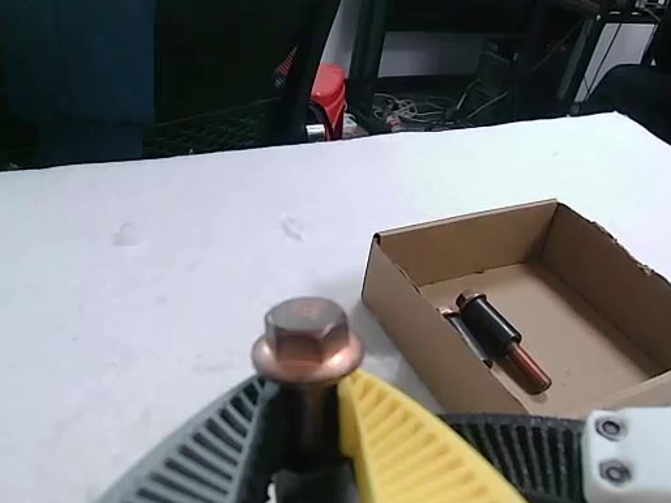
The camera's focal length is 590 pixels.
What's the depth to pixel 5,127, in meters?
Somewhere near 0.523 meters.
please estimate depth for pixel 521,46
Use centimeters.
Somewhere near 203.3 centimeters.
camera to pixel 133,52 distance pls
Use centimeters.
It's about 46.9 centimeters away.
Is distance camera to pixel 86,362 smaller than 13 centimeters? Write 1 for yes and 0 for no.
0
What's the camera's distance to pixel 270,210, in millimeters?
Close to 431 millimeters.
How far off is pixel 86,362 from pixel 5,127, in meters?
Somewhere around 0.313 meters.
